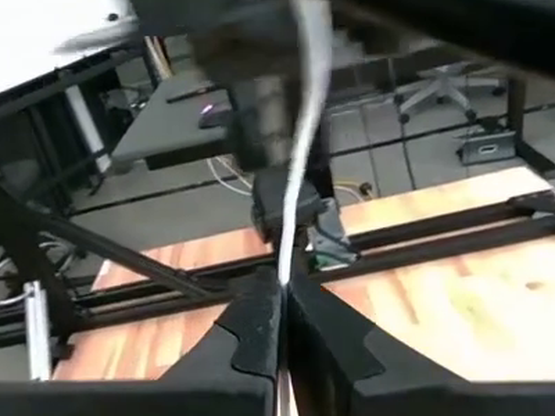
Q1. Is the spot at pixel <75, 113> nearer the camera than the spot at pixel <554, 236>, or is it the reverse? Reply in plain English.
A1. The nearer one is the spot at pixel <554, 236>.

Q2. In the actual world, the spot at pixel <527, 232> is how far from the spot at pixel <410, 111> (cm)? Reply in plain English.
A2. Approximately 270cm.

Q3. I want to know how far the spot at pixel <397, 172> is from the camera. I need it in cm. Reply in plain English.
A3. The depth is 251cm.

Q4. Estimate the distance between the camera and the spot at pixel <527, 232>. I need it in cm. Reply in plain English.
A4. Estimated at 64cm.

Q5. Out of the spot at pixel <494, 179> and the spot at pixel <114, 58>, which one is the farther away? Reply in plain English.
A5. Probably the spot at pixel <114, 58>.

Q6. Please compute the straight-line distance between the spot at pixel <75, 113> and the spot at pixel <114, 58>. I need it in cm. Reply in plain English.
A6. 45cm or so.

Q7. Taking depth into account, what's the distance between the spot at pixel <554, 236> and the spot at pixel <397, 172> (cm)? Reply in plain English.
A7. Just about 191cm.

